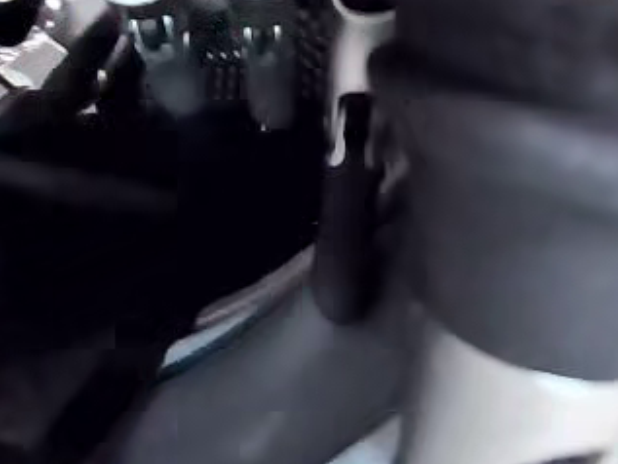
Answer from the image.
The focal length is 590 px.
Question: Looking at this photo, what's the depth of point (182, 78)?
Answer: approximately 14.9 centimeters

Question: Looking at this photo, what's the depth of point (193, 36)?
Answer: approximately 14.4 centimeters

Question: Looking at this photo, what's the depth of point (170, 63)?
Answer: approximately 14.4 centimeters

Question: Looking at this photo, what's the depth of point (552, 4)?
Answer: approximately 3.9 centimeters

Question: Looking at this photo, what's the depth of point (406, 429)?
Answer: approximately 6.5 centimeters

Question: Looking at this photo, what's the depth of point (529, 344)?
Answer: approximately 5.2 centimeters

